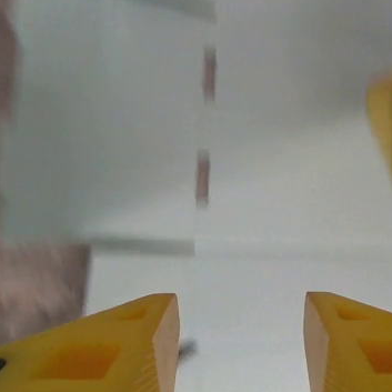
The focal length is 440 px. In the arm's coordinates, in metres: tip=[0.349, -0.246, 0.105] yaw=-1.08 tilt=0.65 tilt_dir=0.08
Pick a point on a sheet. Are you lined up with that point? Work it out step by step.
Sheet: pixel (318, 189)
Spot straight below the gripper: (176, 271)
Gap right in the picture: about 0.064 m
Gap up in the picture: about 0.035 m
Picture right, in the arm's axes = (cos(yaw), sin(yaw)) = (cos(-1.08), sin(-1.08)) = (0.471, -0.882)
Picture up, in the arm's axes = (-sin(yaw), cos(yaw)) = (0.882, 0.471)
Move = gap right * picture right + gap up * picture up = 0.064 * (0.471, -0.882) + 0.035 * (0.882, 0.471) = (0.061, -0.040) m
Goal = tip + move = (0.349, -0.246) + (0.061, -0.040) = (0.410, -0.286) m
Length of the move = sqrt(0.061^2 + (-0.040)^2) = 0.073 m
Lined up (within 0.02 m)? 0.073 >= 0.02, so no
